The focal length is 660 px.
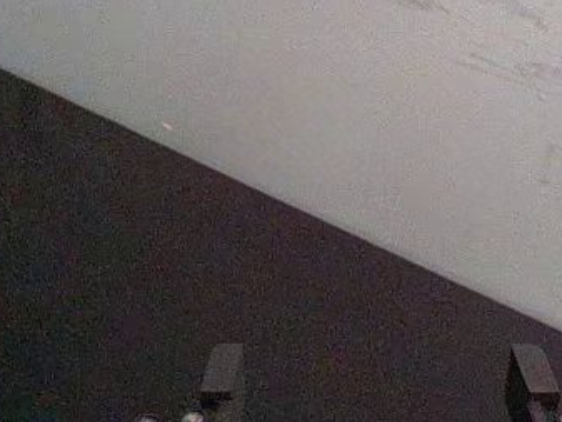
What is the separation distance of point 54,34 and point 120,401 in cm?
30.5

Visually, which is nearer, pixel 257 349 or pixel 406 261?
pixel 257 349

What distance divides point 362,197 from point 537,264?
0.13m

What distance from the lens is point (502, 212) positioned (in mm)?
420

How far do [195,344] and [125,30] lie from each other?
0.24 metres

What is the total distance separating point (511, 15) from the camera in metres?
0.36

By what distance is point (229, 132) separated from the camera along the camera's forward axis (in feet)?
1.56

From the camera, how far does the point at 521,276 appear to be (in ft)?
1.43

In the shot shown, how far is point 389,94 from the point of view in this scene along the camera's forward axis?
41.6 centimetres

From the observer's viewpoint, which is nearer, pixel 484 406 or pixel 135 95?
pixel 484 406

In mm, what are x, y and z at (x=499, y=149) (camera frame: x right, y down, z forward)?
(138, -39, 402)

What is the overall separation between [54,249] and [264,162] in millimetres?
161

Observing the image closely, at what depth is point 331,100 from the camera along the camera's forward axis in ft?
1.43

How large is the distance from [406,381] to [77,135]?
0.28 m

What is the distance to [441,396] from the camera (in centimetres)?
35.8

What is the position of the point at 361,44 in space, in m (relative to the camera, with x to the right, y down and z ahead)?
(0.051, -0.106, 0.409)

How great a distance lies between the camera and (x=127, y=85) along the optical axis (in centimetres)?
49.4

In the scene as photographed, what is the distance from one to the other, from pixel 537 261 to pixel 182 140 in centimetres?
26.7

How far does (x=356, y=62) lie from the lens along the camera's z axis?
0.41 meters

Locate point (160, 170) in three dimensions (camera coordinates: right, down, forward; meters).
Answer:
(-0.081, -0.028, 0.461)

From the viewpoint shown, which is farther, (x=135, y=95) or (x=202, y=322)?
(x=135, y=95)
